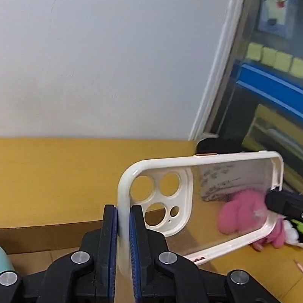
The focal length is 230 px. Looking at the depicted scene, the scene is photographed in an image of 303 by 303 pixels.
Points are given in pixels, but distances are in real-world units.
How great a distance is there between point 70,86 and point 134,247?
0.751 meters

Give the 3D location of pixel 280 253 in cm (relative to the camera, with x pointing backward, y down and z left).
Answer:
(-58.9, 30.4, -40.3)

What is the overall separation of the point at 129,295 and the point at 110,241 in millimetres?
366

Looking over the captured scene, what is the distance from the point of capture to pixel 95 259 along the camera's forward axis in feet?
0.258

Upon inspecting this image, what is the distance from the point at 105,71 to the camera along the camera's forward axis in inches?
30.58

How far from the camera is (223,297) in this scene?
0.216ft

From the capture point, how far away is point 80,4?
0.607m

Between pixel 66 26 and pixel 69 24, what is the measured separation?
10mm

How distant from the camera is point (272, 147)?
0.922m

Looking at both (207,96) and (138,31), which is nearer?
(138,31)

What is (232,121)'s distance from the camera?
1104 mm

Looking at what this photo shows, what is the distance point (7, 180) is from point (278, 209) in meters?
0.609

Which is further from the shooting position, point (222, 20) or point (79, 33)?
point (222, 20)

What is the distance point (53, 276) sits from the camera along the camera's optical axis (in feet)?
0.206

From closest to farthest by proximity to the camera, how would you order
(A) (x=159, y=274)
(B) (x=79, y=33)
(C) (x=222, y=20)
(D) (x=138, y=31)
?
1. (A) (x=159, y=274)
2. (B) (x=79, y=33)
3. (D) (x=138, y=31)
4. (C) (x=222, y=20)

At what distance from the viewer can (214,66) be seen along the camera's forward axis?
3.294 ft

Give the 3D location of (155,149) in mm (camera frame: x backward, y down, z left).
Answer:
(-951, -11, -15)
